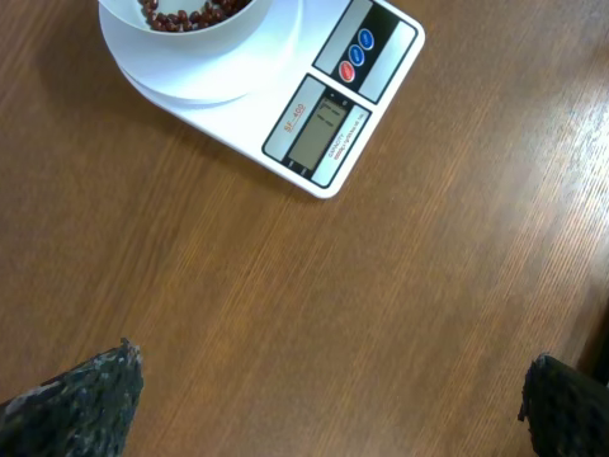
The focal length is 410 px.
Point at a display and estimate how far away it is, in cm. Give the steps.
Position in the image: (322, 126)
Edge pixels: (301, 163), (335, 103)
Apparent span = √((335 - 301)² + (163 - 103)²) = 69 px
Actual span ≈ 5.1 cm
Distance from the camera = focal length × actual span / apparent span = 410 × 5.1 / 69 = 30.3 cm
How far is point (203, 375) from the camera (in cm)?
29.9
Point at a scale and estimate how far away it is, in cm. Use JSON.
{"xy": [286, 95], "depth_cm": 29.7}
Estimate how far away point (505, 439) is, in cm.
29.5
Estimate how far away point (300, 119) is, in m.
0.298
